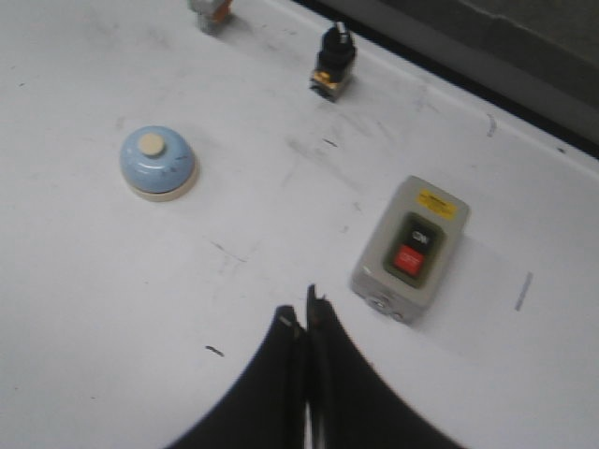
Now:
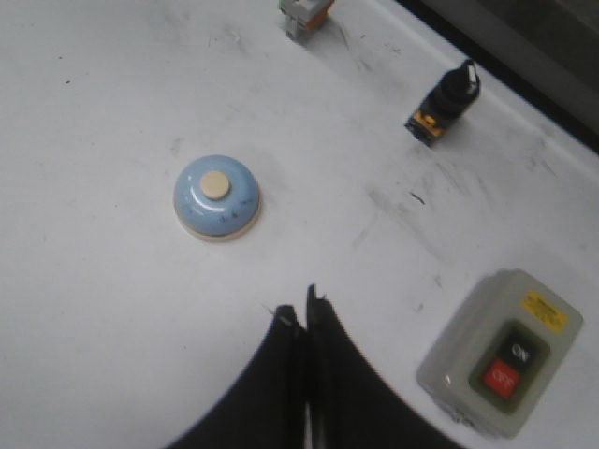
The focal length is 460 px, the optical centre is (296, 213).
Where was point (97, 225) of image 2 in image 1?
[55, 200]
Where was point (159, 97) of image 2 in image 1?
[97, 91]
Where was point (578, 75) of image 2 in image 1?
[437, 25]
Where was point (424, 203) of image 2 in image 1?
[336, 146]
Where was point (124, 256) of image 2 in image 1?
[82, 222]
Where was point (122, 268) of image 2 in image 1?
[81, 232]
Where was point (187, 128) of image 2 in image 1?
[125, 113]
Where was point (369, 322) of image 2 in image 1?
[303, 246]
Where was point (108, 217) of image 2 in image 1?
[63, 192]
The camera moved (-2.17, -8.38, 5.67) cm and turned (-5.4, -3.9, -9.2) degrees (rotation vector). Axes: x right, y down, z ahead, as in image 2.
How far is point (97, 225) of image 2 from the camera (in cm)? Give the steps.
Match in image 1: (55, 200)
Lens distortion: small
With the camera's turn undone = (55, 200) rotated by (5.4, 3.9, 9.2) degrees = (100, 122)
Disparity in y = 122 - 225 = -103 px
Pixels from centre = 122 - 213 = -91 px
Depth = (focal length * move down - pixels from centre * move ahead) / disparity = (460 * (-8.38) - (-91) * 5.67) / (-103) = (-3854.8 - (-515.97)) / (-103) = -3338.83 / (-103) = 32.4 cm
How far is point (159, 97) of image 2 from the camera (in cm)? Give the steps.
Match in image 1: (97, 91)
Lens distortion: small
With the camera's turn undone = (97, 91) rotated by (5.4, 3.9, 9.2) degrees = (153, 19)
Disparity in y = 19 - 97 = -78 px
Pixels from centre = 19 - 213 = -194 px
Depth = (focal length * move down - pixels from centre * move ahead) / disparity = (460 * (-8.38) - (-194) * 5.67) / (-78) = (-3854.8 - (-1099.98)) / (-78) = -2754.82 / (-78) = 35.3 cm
